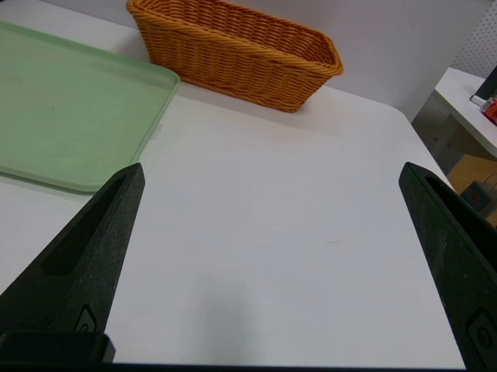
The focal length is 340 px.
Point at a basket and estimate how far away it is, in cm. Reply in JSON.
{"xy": [235, 50], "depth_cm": 42.0}
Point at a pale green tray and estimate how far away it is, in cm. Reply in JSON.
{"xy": [38, 107], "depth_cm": 34.4}
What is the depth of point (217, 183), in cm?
33.3
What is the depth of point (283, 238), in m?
0.299
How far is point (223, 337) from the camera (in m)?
0.218
